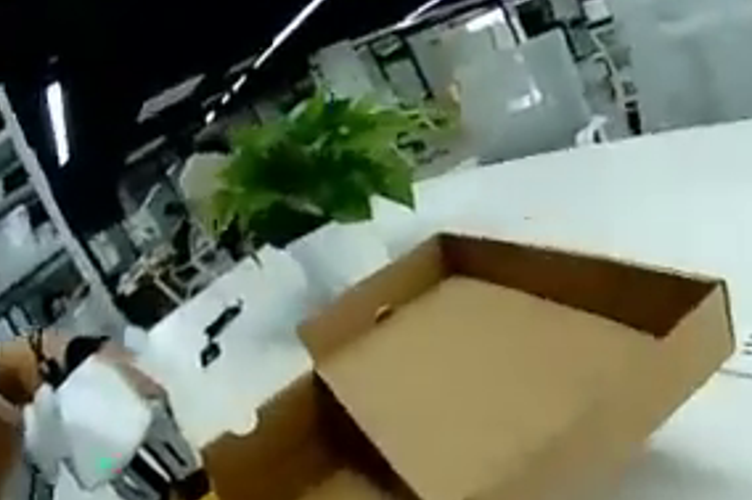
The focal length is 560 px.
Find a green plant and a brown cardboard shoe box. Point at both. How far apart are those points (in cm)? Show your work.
Green plant: at (305, 170), depth ≈ 78.2 cm
Brown cardboard shoe box: at (493, 376), depth ≈ 31.9 cm
Gap in the image plane ≈ 33.6 cm
Depth gap = 78.2 - 31.9 = 46.3 cm
Straight-line distance = √(gap in the image plane² + depth gap²) = √(33.6² + 46.3²) = 57.2 cm
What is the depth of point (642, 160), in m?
0.847
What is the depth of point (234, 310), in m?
1.245
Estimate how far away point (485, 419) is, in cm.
29.0
